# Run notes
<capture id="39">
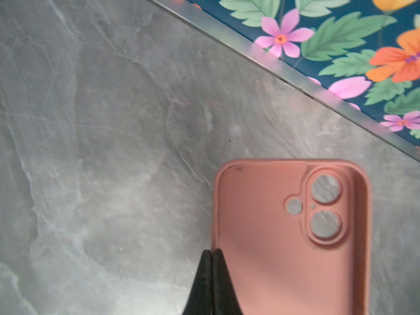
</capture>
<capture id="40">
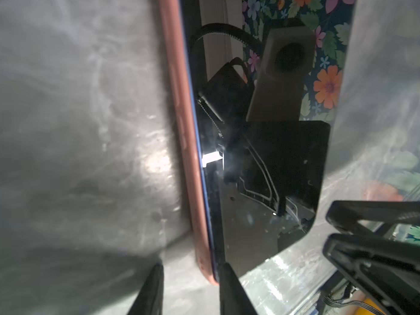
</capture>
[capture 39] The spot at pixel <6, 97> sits 0.130m from the camera.
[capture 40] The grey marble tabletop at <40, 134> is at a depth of 0.048m.
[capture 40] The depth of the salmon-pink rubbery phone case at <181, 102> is 0.066m.
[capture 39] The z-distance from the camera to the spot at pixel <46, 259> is 0.130m.
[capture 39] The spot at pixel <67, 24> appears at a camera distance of 0.145m.
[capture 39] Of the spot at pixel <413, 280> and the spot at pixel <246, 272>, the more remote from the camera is the spot at pixel <413, 280>.
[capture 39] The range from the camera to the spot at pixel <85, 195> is 0.140m.
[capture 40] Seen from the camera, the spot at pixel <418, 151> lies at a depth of 0.297m.
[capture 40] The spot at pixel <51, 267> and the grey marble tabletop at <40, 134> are 0.043m apart.
